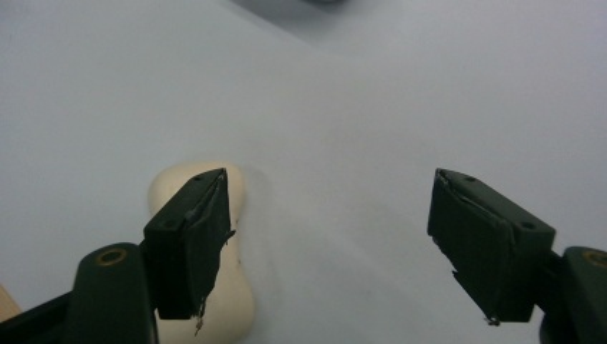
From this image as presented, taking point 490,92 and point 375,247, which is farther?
point 490,92

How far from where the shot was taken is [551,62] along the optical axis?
0.732 ft

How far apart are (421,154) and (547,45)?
138mm

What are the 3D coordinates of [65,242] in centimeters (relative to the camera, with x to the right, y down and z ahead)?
(-13.7, 4.1, 17.8)

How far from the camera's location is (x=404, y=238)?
0.584 ft

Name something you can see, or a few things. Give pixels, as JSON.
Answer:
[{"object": "soap", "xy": [175, 188]}]

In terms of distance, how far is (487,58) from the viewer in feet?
0.74

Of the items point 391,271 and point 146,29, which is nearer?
point 391,271

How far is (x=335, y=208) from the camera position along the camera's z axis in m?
0.18

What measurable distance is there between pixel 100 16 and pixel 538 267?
12.20 inches

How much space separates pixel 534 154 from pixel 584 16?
0.13 m

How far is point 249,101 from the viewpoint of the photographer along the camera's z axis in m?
0.21

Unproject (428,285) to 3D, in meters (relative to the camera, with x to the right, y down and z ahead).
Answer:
(0.068, 0.062, 0.169)

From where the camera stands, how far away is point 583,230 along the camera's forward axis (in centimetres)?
18.0

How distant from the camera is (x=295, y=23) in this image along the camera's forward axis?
0.786 ft

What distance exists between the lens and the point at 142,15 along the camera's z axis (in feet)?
0.80

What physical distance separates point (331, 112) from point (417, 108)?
0.191 ft

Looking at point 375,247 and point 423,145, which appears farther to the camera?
point 423,145
